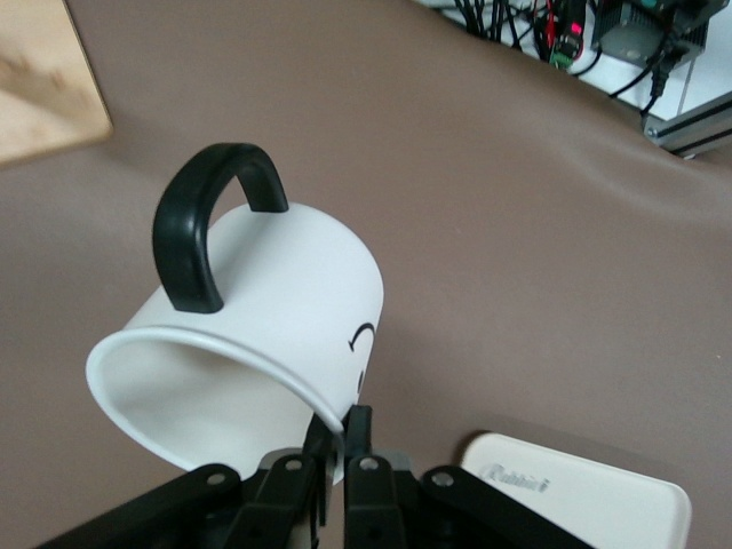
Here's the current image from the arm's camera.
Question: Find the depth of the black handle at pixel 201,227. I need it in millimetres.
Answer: 117

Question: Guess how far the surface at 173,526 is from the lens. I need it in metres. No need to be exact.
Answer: 0.10

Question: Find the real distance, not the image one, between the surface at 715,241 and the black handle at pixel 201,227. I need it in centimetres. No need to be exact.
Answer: 68

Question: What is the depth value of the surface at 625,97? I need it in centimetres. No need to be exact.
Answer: 57

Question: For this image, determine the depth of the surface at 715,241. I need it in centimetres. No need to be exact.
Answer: 58

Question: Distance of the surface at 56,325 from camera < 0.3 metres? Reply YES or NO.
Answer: NO

